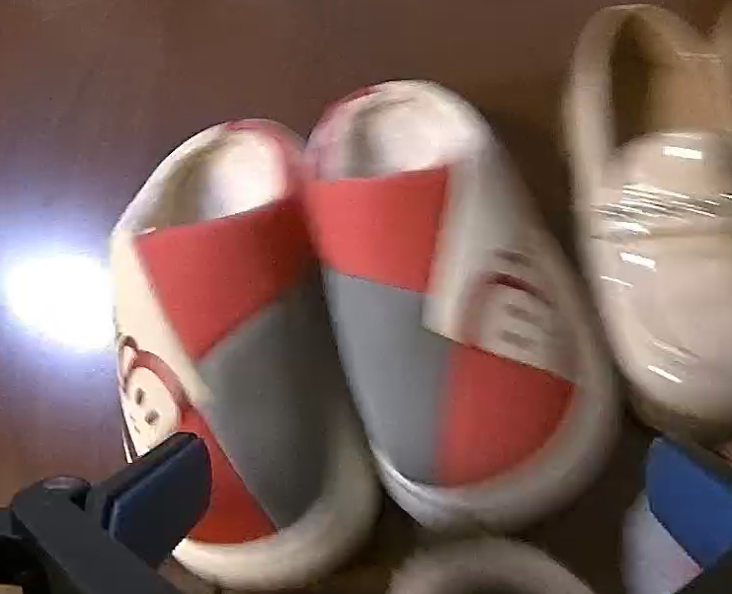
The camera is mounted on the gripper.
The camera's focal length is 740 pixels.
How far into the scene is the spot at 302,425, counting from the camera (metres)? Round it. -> 0.29 m
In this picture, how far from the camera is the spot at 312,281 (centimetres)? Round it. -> 32 cm
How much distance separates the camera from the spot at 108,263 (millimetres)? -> 445 mm
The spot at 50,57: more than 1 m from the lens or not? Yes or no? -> no
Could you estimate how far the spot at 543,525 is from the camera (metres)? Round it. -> 0.31 m
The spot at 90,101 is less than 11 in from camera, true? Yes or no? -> no
